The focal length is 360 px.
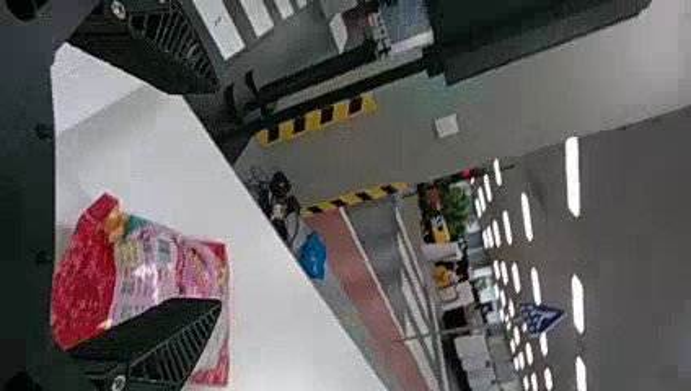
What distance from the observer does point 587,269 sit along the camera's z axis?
511.1 cm

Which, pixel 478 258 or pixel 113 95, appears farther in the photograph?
pixel 478 258

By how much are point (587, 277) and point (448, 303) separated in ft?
16.006

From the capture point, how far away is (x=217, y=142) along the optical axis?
4.864 ft

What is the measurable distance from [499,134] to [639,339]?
3811mm

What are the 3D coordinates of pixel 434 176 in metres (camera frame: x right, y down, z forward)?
(0.558, -0.116, 2.375)

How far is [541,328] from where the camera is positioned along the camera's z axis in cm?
405.5

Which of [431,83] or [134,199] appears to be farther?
[431,83]

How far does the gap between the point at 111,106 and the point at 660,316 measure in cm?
484.0

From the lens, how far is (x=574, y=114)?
208.5 centimetres

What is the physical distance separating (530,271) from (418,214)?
3.259m

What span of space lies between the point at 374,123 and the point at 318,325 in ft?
5.394

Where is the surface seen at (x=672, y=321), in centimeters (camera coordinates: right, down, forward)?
(311.8, 124.2, 341.4)

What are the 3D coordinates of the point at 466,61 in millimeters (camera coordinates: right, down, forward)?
(420, -483, 1279)

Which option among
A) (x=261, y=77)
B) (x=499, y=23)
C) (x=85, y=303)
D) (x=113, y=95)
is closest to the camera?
(x=85, y=303)

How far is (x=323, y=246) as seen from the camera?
2.688 m

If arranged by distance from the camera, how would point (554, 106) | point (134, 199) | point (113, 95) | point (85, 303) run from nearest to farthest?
point (85, 303), point (113, 95), point (134, 199), point (554, 106)

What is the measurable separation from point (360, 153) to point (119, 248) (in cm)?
206.9

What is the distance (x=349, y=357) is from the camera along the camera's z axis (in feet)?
2.893

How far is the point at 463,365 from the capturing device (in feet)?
31.037

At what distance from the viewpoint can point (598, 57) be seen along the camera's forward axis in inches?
75.58

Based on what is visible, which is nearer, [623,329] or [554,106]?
[554,106]

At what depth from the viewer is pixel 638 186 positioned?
10.655 feet
